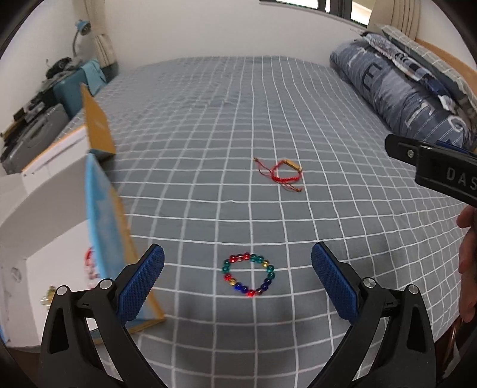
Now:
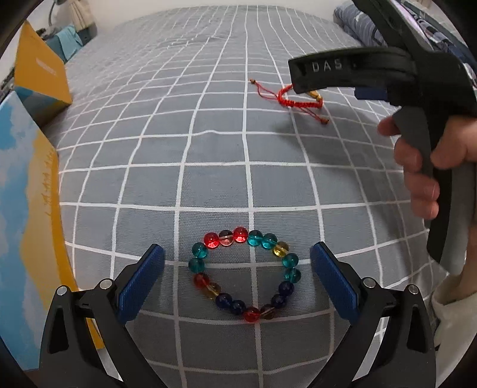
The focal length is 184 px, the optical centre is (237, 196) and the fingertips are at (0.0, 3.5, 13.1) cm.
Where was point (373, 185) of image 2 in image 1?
[326, 229]
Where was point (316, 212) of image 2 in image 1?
[285, 246]
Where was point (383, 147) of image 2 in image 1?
[341, 202]
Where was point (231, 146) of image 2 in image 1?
[242, 210]
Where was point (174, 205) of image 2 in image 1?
[213, 241]
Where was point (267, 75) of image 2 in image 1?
[267, 151]
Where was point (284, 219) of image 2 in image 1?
[269, 249]
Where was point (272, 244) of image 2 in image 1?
[261, 260]
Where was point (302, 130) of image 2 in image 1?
[283, 198]
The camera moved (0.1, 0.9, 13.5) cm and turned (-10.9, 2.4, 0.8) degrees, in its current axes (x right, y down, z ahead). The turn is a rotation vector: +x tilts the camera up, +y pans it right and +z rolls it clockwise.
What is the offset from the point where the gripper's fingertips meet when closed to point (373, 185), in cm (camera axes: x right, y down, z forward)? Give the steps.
In image 1: (326, 229)
Lens distortion: too large to triangulate
Depth ≈ 13.8 cm
Right of the camera ≈ 12.9 cm
Down from the camera ≈ -1.0 cm
From the fingertips = (right, down, depth) − fingertips = (12.9, -1.0, 13.8) − (0.0, 3.5, 13.1) = (12.9, -4.5, 0.7) cm
Would closing now pinch that exact spot? no
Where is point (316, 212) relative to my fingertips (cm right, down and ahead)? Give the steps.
In image 1: (285, 246)
Lens distortion: small
Without the rotation = (285, 246) rotated by (10.9, -2.4, -0.8) degrees = (276, 209)
Shift in x = 276 − 316 = -40 px
Pixels from centre = 276 − 237 = 39 px
Depth = (focal length × move right − pixels from centre × move ahead) / shift = (184 × 0.1 − 39 × 13.5) / (-40) = (18.4 − 526.5) / (-40) = -508.1 / (-40) = 12.7 cm
Right of the camera ≈ 5.9 cm
Down from the camera ≈ 1.2 cm
From the fingertips = (right, down, depth) − fingertips = (5.9, 1.2, 12.7) − (0.0, 3.5, 13.1) = (5.9, -2.3, -0.4) cm
Would closing now pinch that exact spot? no
